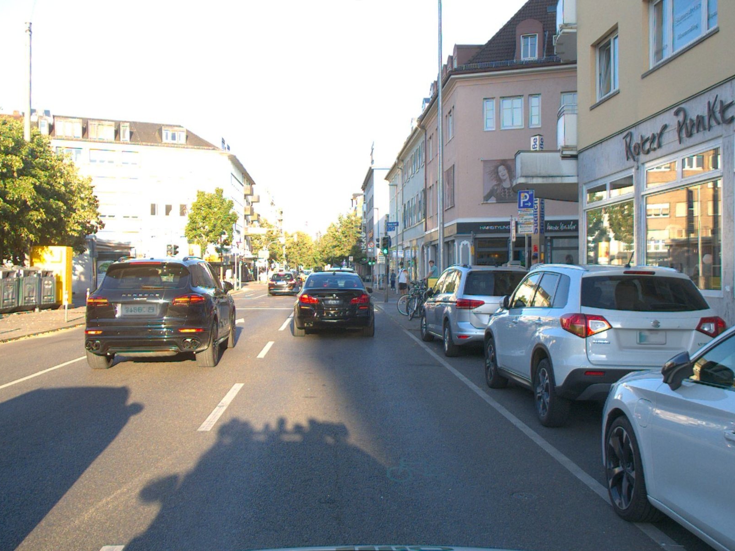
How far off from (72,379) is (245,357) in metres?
3.19

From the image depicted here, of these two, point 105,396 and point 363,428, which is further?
point 105,396

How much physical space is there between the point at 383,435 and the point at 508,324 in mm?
2900

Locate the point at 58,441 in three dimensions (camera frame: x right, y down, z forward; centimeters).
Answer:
(-276, 141, 660)

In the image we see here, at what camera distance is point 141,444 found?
21.3 ft

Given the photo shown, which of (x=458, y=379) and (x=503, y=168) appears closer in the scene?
(x=458, y=379)

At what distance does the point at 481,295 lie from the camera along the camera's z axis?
42.8 ft

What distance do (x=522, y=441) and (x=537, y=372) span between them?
1306 mm

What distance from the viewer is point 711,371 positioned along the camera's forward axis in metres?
4.03

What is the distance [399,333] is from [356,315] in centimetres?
208

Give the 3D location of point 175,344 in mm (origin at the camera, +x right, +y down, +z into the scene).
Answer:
(-2805, 959, 10785)

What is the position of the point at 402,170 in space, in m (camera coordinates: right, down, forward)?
(3.07, -8.86, 65.65)

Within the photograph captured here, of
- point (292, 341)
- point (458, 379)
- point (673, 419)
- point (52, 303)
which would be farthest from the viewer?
point (52, 303)

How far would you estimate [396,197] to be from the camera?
72516 mm

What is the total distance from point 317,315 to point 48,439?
9.65 meters

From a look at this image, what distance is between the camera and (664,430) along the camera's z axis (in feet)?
13.9

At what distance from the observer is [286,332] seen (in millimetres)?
18298

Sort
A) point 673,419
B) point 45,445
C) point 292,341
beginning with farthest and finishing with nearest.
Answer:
point 292,341, point 45,445, point 673,419

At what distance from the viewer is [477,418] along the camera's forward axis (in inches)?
308

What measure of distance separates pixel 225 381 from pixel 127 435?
3403 millimetres

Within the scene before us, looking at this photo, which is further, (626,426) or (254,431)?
(254,431)

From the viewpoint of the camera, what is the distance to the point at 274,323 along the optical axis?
21521mm

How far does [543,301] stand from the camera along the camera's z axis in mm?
8225
